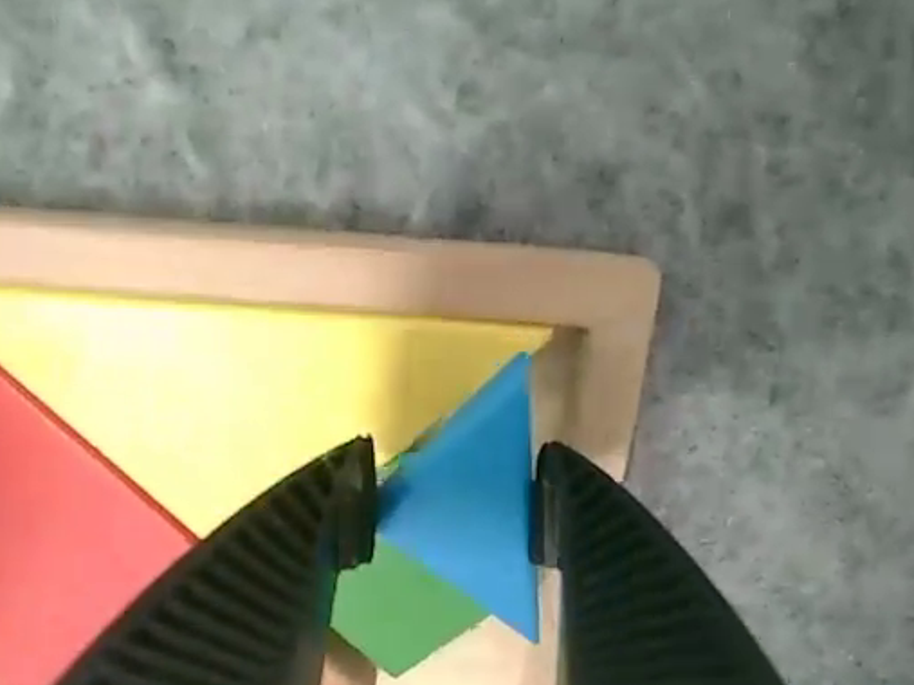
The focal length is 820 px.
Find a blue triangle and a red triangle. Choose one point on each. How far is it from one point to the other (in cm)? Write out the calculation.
Blue triangle: at (455, 498), depth ≈ 11.6 cm
Red triangle: at (58, 539), depth ≈ 14.3 cm
Difference across the image ≈ 6.9 cm
Depth difference = 14.3 − 11.6 = 2.7 cm
Straight-line distance = √(difference across the image² + depth difference²) = √(6.9² + 2.7²) = 7.4 cm
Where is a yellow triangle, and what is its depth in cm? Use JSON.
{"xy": [208, 399], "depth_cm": 13.2}
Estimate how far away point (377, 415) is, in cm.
13.2
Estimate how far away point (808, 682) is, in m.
0.162
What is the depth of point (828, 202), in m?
0.125
